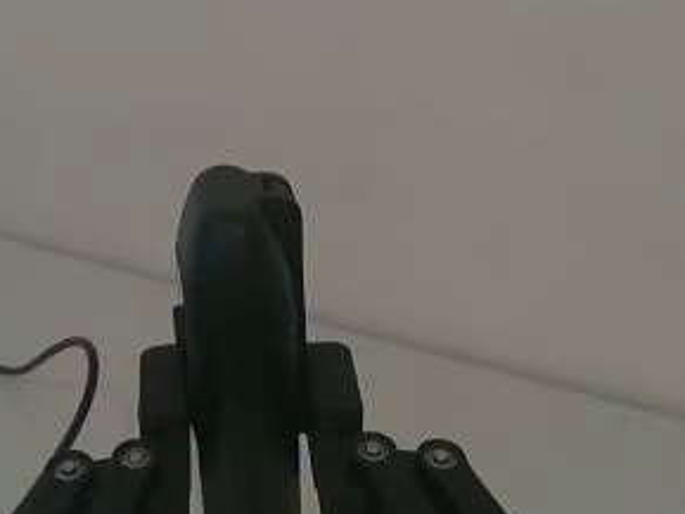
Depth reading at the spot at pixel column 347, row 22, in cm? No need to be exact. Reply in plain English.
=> The camera's distance to the spot at pixel column 347, row 22 comes out to 50 centimetres.
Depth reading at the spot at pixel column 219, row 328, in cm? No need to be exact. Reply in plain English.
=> The camera's distance to the spot at pixel column 219, row 328 comes out to 15 centimetres.
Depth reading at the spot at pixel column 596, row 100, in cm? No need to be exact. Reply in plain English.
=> The camera's distance to the spot at pixel column 596, row 100 comes out to 46 centimetres.
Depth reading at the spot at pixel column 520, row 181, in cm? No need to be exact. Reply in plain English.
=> The camera's distance to the spot at pixel column 520, row 181 comes out to 50 centimetres.
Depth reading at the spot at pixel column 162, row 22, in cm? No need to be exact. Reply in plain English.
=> The camera's distance to the spot at pixel column 162, row 22 comes out to 56 centimetres.
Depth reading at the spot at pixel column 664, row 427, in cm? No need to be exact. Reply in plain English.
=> The camera's distance to the spot at pixel column 664, row 427 comes out to 50 centimetres.
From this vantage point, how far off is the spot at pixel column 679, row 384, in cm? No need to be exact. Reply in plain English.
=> The spot at pixel column 679, row 384 is at a depth of 52 centimetres.
